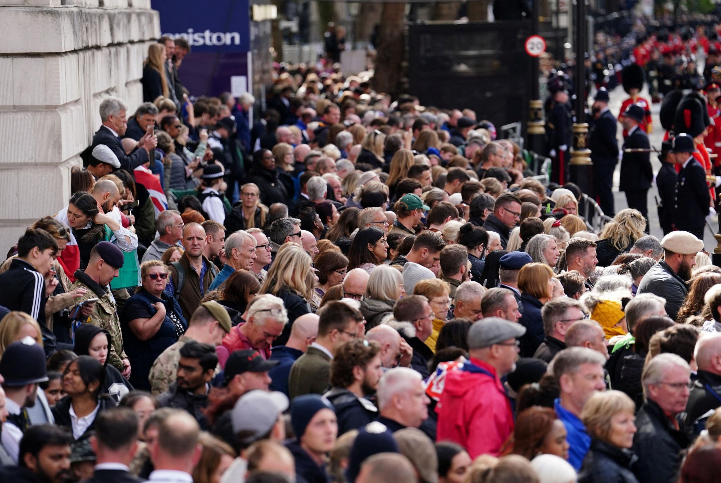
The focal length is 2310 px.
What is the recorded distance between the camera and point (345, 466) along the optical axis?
34.4 ft

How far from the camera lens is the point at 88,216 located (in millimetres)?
17937

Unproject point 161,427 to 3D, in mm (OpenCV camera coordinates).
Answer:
(-880, 822, 10203)

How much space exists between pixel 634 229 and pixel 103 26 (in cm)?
682

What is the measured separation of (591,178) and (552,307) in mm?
21839

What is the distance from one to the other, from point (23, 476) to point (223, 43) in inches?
1200

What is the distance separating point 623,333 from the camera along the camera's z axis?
1655 cm

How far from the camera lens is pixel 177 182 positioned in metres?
26.4

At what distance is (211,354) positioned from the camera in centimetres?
1324

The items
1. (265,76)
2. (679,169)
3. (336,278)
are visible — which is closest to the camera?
(336,278)

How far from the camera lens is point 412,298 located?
15055 millimetres

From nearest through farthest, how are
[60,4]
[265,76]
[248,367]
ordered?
[248,367], [60,4], [265,76]

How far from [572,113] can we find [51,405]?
37.9m

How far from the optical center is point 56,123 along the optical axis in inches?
809

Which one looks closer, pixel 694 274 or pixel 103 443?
pixel 103 443

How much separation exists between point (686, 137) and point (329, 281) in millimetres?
13248

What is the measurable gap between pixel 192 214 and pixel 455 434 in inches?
364

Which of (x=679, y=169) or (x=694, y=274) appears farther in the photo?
(x=679, y=169)

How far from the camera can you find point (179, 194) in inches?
1024

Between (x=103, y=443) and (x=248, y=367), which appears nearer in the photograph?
(x=103, y=443)

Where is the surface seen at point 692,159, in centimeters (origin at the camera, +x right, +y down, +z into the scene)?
(445, -110, 3094)

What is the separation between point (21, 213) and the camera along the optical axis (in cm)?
2067

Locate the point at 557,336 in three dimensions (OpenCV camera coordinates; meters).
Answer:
(1.28, 0.61, 14.97)
